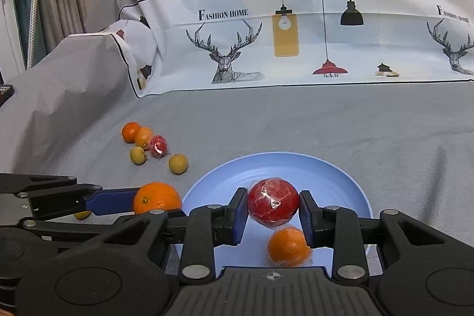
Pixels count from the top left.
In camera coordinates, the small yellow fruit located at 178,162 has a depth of 342 mm.
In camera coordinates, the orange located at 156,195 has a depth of 172 mm.
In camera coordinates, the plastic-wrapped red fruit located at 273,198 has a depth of 136 mm.
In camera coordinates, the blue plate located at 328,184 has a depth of 301 mm.
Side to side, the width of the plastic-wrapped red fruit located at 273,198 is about 27 mm.
